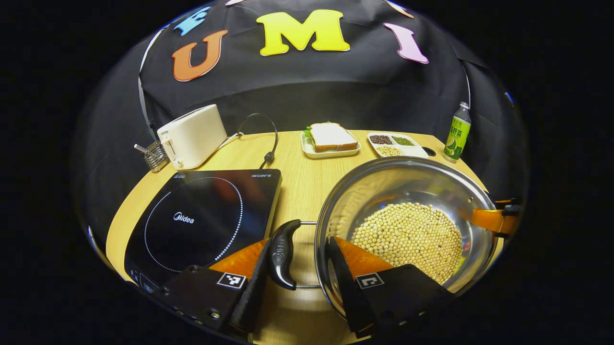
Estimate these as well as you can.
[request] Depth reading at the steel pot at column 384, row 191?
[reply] 205 mm.
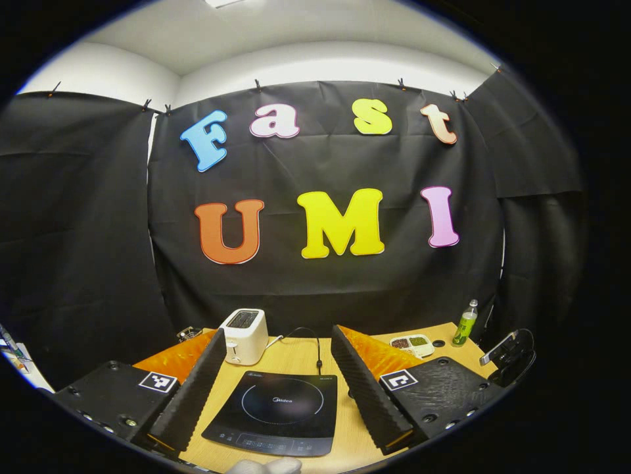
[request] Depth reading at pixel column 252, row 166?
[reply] 817 mm.
